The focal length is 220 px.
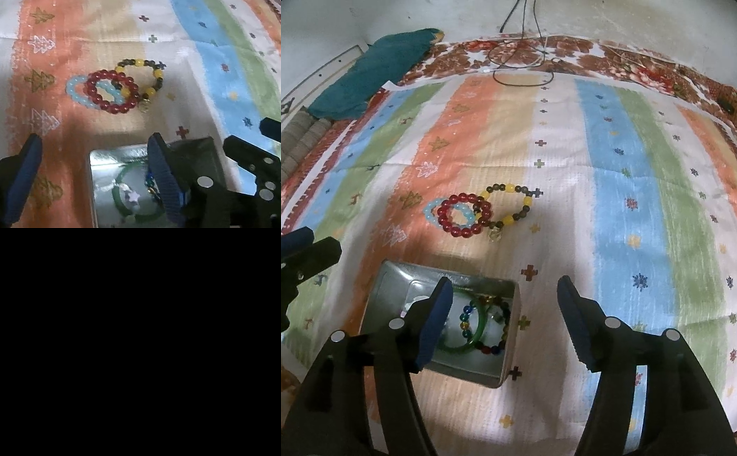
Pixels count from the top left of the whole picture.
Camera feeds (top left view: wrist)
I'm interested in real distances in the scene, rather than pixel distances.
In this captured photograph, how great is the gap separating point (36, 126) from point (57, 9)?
0.22 meters

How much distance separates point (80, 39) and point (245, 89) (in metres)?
0.32

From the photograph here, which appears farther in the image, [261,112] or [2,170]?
[261,112]

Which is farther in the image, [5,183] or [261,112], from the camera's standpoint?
[261,112]

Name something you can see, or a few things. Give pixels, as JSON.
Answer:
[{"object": "bangle", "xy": [118, 199]}, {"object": "tin", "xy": [108, 163]}]

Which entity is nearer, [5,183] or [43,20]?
[5,183]

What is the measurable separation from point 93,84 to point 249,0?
25.67 inches

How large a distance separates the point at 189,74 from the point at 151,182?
190 mm

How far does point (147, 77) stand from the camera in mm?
335

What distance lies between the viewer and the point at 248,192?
29.7cm

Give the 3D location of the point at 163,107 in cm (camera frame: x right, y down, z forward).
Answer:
(3.4, -0.8, 32.1)

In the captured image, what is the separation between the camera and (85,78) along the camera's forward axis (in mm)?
297

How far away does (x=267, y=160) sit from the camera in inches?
5.31

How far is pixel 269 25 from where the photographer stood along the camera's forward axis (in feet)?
1.96

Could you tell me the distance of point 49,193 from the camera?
0.21 meters

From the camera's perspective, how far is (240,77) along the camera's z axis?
41.0 cm

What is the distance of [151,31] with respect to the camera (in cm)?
38.4

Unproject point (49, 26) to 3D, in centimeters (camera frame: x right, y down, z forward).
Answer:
(-14.2, -13.9, 31.6)
